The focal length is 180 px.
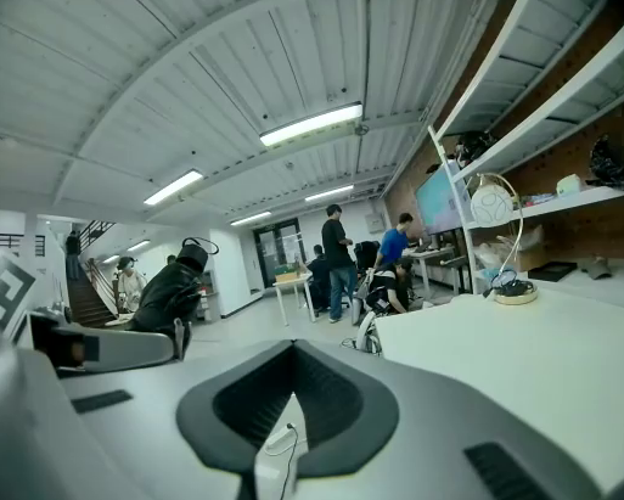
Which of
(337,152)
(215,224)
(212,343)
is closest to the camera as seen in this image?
(212,343)

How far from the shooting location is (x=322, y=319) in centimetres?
290.4

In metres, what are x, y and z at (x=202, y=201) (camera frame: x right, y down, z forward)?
(-2.461, -1.119, 3.689)

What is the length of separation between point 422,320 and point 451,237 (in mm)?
2487

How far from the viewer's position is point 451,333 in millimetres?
398

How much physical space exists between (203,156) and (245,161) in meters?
0.678

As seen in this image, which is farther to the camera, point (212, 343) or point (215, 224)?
point (215, 224)

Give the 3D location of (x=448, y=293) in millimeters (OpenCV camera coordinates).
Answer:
(2164, 678, 2545)

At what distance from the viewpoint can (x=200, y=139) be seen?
6.522ft

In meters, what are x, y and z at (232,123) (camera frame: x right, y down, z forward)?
(-0.969, -1.608, 1.937)

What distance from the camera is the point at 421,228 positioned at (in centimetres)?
357.3

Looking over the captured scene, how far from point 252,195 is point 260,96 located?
2.764 metres

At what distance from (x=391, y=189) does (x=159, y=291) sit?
5322 millimetres

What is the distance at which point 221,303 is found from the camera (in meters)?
4.018

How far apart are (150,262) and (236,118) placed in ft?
15.437

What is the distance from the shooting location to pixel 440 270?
3005mm

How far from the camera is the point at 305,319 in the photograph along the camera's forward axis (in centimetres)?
304.4

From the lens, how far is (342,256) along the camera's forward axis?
2.584m

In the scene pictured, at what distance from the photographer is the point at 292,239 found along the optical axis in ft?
15.283

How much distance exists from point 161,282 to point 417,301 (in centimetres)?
300.4

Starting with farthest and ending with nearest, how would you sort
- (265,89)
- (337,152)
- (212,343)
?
(337,152)
(212,343)
(265,89)

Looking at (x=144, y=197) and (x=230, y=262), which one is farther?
(x=230, y=262)

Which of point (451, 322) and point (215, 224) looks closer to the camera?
point (451, 322)
